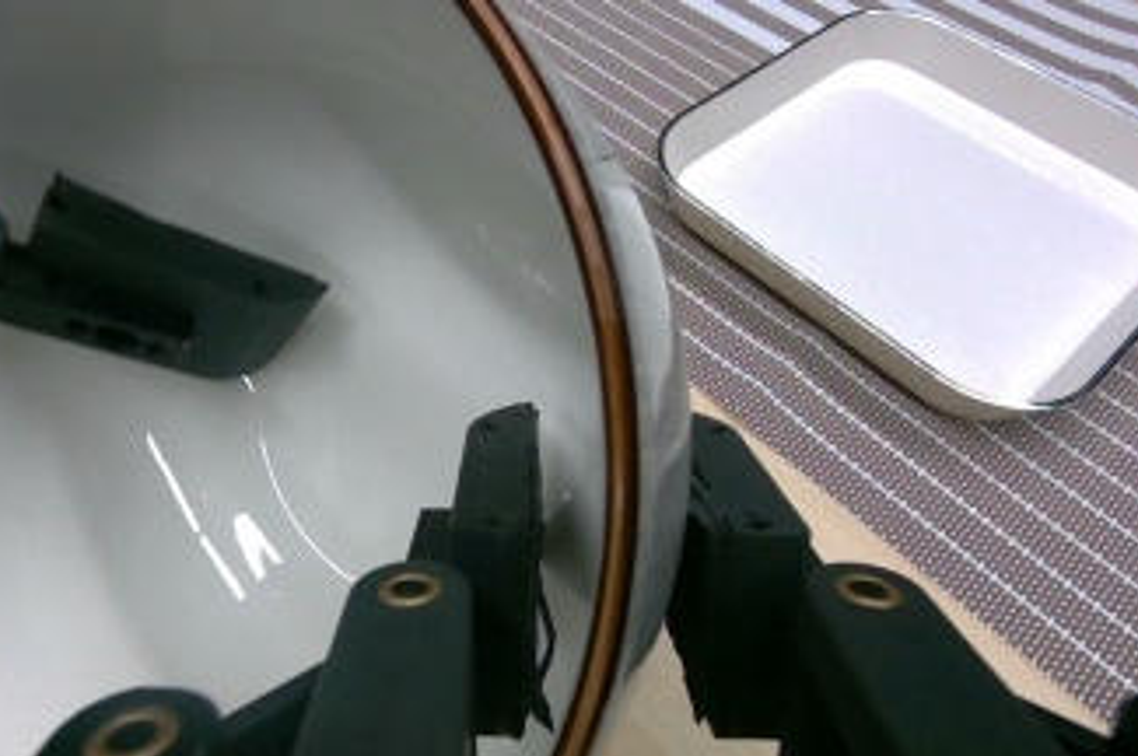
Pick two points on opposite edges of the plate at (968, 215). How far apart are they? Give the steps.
Physical span ≈ 15.3 cm
Edge pixels: (773, 63), (1137, 331)
Span in the image = √((1137 - 773)² + (331 - 63)²) = 452 px
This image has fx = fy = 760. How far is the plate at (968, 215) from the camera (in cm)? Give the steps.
Distance = focal length · physical span / span in the image = 760 · 15.3 / 452 = 25.7 cm
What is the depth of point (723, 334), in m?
0.237
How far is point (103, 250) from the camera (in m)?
0.089
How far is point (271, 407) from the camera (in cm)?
14.6
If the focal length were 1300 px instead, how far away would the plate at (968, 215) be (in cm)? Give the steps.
Distance = focal length · physical span / span in the image = 1300 · 15.3 / 452 = 44.0 cm
